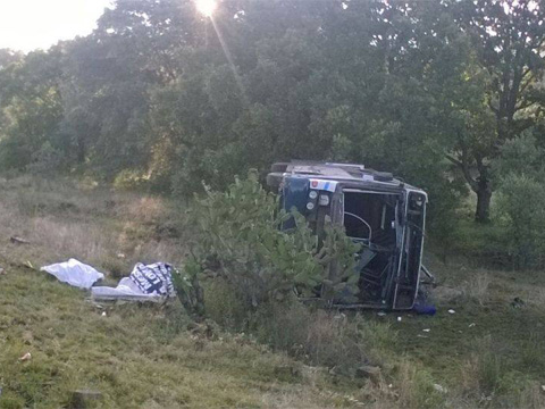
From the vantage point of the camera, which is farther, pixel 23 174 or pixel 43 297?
pixel 23 174

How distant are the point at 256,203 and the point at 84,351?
2.80 m

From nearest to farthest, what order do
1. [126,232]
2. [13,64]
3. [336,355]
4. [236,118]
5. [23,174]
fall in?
[336,355]
[126,232]
[236,118]
[23,174]
[13,64]

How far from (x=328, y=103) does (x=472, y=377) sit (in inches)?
355

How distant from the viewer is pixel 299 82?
51.5 ft

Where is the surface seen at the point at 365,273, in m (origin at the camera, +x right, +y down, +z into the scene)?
(1.35, 1.01, 9.66)

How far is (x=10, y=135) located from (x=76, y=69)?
671 centimetres

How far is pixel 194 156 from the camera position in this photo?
1773cm

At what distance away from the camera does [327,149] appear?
50.6ft

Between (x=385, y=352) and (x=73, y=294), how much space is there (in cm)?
361

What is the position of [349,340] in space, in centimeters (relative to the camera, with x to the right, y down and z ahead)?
(83, 147, 715)

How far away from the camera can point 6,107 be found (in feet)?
111

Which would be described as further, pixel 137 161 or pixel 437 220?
pixel 137 161

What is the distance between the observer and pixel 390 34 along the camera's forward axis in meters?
15.7

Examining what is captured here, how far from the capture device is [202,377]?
212 inches

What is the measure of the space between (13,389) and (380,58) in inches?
515

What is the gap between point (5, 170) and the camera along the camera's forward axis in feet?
90.6

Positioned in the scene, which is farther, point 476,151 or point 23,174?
point 23,174

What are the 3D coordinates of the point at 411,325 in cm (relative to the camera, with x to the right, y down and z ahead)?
(193, 168, 915)

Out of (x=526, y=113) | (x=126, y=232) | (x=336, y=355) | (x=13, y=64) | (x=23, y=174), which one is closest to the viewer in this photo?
(x=336, y=355)

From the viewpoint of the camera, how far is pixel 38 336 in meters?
5.61

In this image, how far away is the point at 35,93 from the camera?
3168 cm

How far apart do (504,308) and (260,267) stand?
16.2 ft
